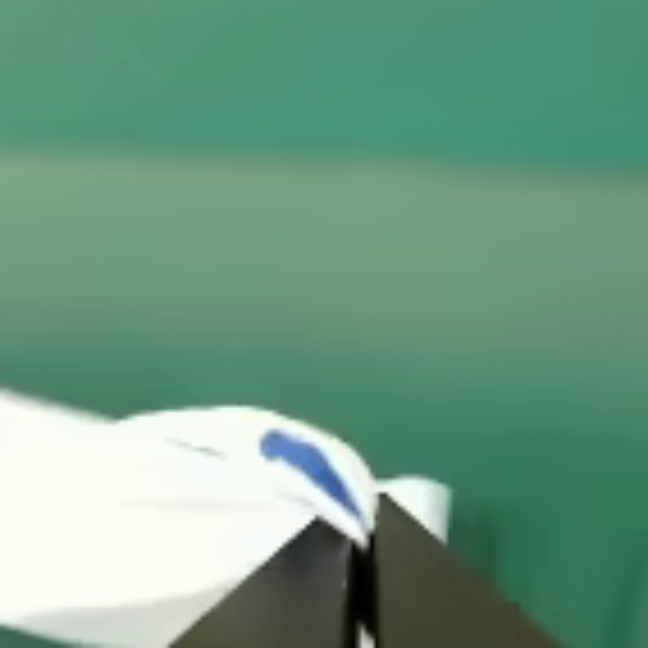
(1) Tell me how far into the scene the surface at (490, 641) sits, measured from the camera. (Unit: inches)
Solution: ~4.4 in
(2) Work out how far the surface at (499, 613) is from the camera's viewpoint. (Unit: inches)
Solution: ~4.7 in
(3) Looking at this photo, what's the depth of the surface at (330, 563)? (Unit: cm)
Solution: ~13.6 cm
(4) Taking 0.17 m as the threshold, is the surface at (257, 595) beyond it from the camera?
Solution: nope
